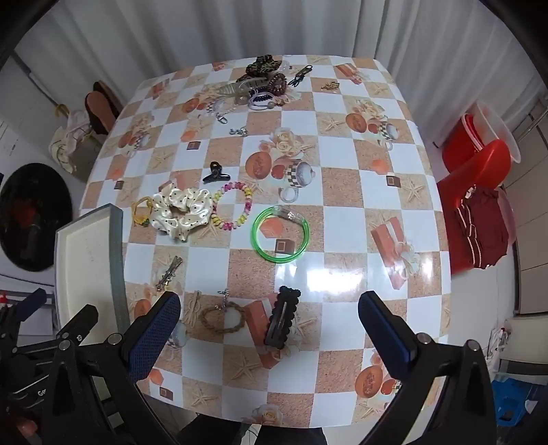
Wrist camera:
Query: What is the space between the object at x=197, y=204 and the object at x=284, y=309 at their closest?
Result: About 13.4 centimetres
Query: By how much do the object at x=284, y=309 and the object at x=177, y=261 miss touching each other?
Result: About 14.7 centimetres
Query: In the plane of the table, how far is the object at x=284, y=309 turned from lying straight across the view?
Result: About 73°
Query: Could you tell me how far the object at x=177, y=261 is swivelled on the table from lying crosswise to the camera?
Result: About 55°
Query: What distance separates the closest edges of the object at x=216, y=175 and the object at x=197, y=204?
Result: About 1.8 centimetres
